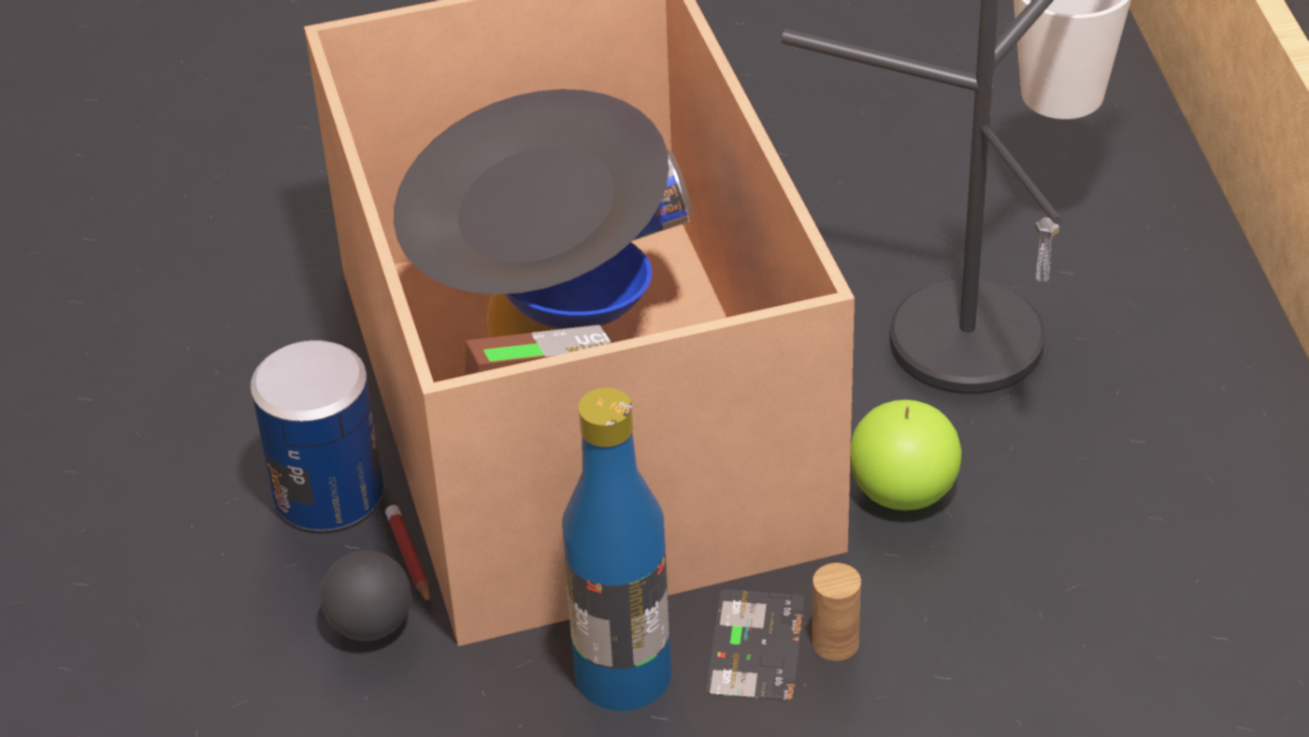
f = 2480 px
Q: Is it more than 4 m from the camera to the ball at (366, 595)?
A: No.
Q: Is it more than 2.8 m from the camera to pixel (327, 228)?
A: No.
Q: Is it more than 0.75 m from the camera to the plate at (531, 191)?
A: Yes.
